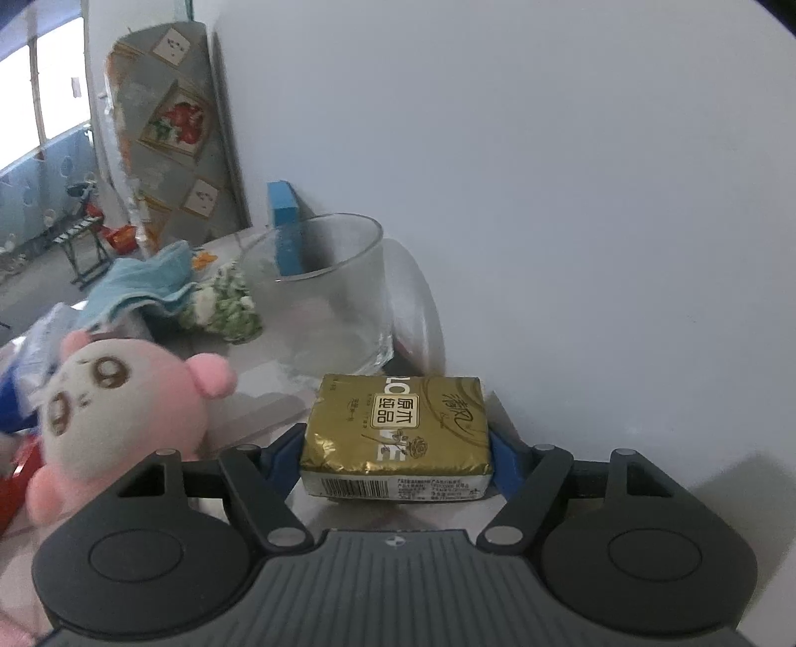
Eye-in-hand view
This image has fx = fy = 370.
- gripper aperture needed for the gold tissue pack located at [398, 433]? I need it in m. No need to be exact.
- Around 0.06 m across.
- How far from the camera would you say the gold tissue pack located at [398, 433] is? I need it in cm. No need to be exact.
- About 12 cm from the camera.
